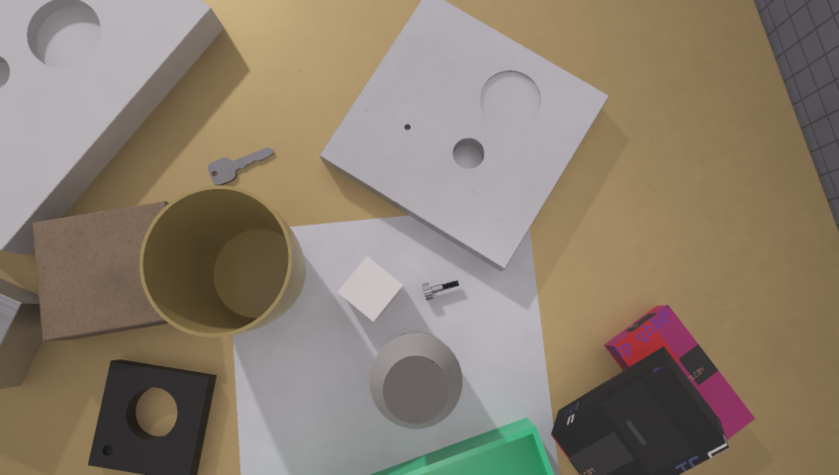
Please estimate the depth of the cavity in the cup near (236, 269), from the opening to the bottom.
9.5 cm
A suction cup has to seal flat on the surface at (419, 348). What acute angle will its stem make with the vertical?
69 degrees
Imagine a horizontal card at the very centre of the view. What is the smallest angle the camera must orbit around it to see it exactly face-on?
8 degrees
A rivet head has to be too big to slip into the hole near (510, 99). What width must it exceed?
4.3 cm
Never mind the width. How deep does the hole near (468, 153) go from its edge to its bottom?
1.8 cm
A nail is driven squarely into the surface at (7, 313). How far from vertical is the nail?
0 degrees
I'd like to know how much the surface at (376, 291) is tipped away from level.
0 degrees
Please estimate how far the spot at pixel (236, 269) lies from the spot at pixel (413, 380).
20.9 cm
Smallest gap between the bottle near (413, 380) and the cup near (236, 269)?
6.3 cm
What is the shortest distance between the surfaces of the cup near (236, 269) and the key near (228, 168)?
3.6 cm
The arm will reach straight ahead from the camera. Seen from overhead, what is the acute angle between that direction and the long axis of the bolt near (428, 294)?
75 degrees
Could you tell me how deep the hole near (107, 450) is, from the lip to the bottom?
0.3 cm
